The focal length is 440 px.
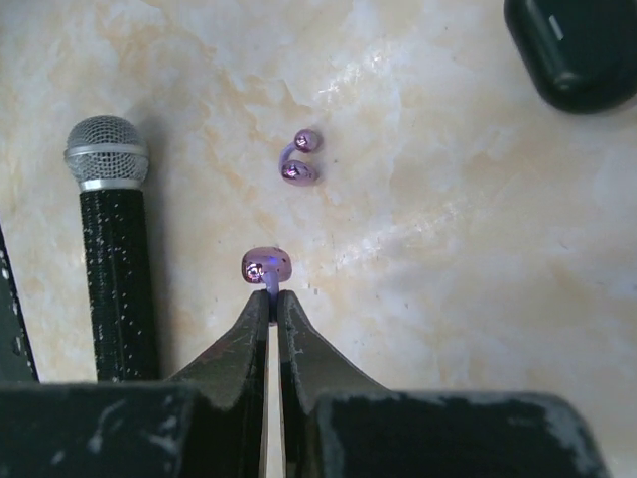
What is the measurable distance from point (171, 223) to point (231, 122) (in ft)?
0.26

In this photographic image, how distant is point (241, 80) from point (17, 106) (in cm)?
24.1

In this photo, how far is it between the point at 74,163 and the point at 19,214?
160mm

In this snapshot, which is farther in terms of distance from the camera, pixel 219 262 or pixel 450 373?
pixel 219 262

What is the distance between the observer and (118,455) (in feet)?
0.10

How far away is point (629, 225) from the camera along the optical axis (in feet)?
0.59

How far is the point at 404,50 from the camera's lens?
21.6cm

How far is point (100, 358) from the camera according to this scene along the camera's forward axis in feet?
0.87

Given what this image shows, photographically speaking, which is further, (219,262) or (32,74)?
(32,74)

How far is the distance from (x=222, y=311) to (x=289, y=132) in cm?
11.5

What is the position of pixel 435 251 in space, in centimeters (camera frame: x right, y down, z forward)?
(5.5, 0.6, 21.1)

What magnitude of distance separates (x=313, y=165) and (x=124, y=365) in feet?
0.55

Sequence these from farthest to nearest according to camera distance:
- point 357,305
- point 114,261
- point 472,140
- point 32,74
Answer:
point 32,74 > point 114,261 > point 357,305 > point 472,140

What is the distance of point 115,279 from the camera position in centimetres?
25.6

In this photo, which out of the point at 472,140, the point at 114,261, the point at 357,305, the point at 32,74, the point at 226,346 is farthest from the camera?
the point at 32,74

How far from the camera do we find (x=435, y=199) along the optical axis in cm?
21.1

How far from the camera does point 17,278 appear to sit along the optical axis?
365mm

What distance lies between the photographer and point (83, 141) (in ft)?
0.82

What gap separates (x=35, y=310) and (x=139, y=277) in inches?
6.32

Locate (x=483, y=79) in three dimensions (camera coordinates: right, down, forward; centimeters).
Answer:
(7.4, -7.2, 20.1)

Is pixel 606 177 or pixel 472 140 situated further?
pixel 472 140

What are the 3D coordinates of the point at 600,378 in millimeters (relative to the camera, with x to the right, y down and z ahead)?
(114, 57, 184)

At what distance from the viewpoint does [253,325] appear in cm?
10.7
